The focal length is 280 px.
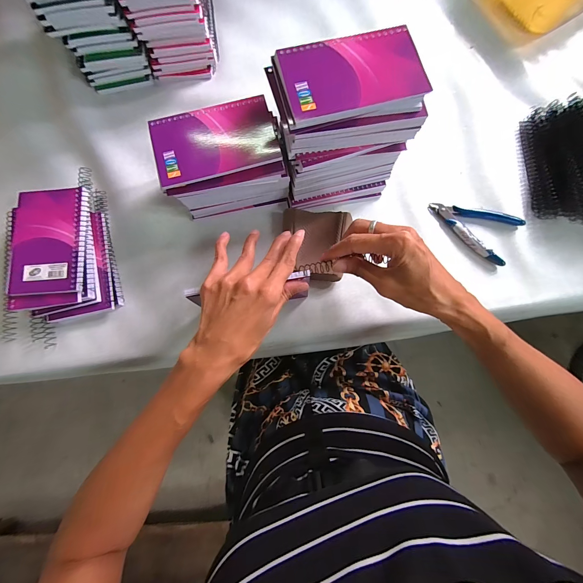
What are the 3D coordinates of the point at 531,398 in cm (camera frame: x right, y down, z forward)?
(22.3, 10.0, 25.9)

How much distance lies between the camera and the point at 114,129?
0.404 metres

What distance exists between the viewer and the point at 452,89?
0.410 meters

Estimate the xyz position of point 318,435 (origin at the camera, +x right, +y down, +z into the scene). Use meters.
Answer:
(0.031, 0.169, 0.326)

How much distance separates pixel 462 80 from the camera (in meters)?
0.414

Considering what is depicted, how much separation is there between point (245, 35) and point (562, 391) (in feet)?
2.002

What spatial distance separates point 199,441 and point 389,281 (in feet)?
3.777

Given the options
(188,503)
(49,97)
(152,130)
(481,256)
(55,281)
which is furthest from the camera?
(188,503)

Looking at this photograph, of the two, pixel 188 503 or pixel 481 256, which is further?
pixel 188 503

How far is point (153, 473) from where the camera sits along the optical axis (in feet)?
0.852

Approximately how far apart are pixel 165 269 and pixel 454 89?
19.25 inches

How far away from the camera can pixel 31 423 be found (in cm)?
125.9

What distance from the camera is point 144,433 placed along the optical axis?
9.84 inches

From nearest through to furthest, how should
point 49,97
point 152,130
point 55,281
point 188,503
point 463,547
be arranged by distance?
point 463,547 → point 152,130 → point 55,281 → point 49,97 → point 188,503

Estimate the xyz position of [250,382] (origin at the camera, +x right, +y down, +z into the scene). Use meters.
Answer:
(-0.070, 0.156, 0.478)

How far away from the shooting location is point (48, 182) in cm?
37.1

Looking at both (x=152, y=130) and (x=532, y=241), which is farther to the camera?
(x=532, y=241)

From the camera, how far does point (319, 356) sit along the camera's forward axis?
46.6 centimetres

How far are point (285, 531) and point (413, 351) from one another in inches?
42.94

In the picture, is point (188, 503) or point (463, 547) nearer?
point (463, 547)

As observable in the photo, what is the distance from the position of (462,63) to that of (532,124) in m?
0.140

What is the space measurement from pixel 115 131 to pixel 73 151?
0.064 metres

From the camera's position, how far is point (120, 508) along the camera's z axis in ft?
0.791
